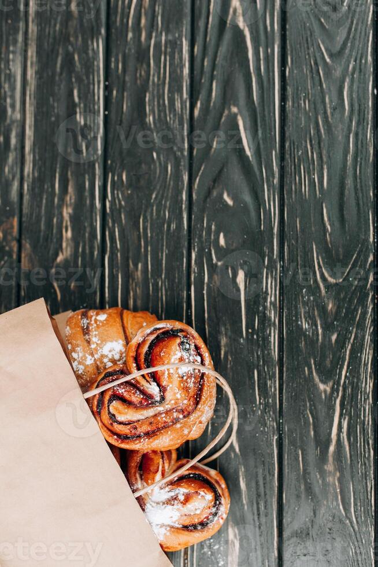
Q1. For this image, determine the depth of the baked pastry crust located at (156, 391).
a) 166 millimetres
b) 90 millimetres
c) 563 millimetres
d) 306 millimetres
A1. c

Q2. I want to know how far point (66, 415) is from the camera.
a) 313 millimetres
b) 539 millimetres
A2. b

Q3. What distance is point (85, 302) from the camera at?
a) 4022 millimetres
b) 1212 millimetres
c) 2208 millimetres
d) 666 millimetres
A3. d

Q4. Between the baked pastry crust located at (156, 391) and point (18, 36), how far is it?
a) 779 millimetres
b) 377 millimetres
c) 542 millimetres
d) 1120 millimetres
A4. b

Q5. Tell me the distance from the viewpoint to point (18, 36).
a) 1479 millimetres
b) 687 millimetres
A5. b

